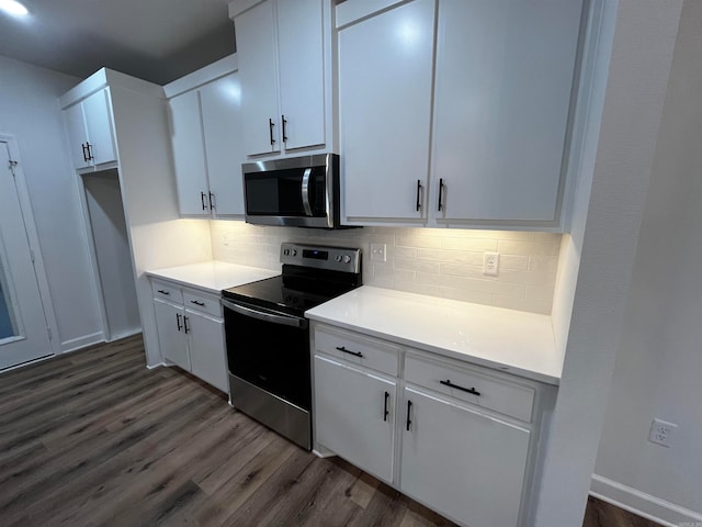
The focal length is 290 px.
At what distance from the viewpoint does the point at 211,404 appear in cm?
221

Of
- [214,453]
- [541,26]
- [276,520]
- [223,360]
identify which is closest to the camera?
[541,26]

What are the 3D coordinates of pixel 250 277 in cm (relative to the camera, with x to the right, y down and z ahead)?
(-81, 11, 236)

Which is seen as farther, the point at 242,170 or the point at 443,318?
the point at 242,170

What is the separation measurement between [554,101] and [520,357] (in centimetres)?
95

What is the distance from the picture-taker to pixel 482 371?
43.4 inches

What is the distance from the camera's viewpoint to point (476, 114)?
122 centimetres

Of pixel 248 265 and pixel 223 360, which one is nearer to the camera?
pixel 223 360

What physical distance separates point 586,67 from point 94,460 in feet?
10.0

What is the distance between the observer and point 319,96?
62.7 inches

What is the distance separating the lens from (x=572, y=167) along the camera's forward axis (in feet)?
3.55

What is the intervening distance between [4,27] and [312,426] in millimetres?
3357

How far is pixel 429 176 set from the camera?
138cm

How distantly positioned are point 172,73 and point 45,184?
158 centimetres

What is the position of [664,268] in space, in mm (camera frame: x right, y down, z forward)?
(1306, 21, 1220)

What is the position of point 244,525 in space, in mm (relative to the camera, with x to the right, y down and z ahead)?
(-502, 1228, 1372)

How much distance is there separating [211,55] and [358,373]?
274cm

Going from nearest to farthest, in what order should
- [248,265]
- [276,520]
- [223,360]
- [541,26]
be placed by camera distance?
[541,26] → [276,520] → [223,360] → [248,265]

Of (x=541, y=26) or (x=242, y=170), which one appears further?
(x=242, y=170)

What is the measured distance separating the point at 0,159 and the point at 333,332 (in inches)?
129

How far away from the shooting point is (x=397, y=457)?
1386 millimetres

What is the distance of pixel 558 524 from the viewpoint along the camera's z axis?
39.6 inches

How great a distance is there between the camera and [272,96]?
1.77 meters
